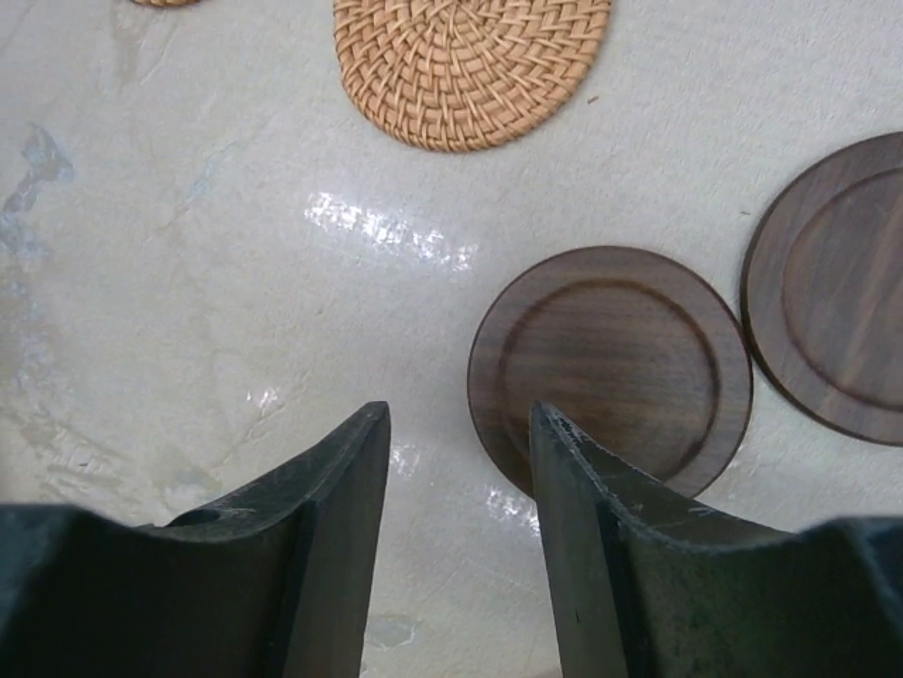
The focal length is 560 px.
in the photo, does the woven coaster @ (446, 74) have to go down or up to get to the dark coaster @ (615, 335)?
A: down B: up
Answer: A
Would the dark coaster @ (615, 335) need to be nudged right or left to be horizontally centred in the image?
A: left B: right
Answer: A
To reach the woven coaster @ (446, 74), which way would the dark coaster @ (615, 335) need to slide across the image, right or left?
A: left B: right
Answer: A
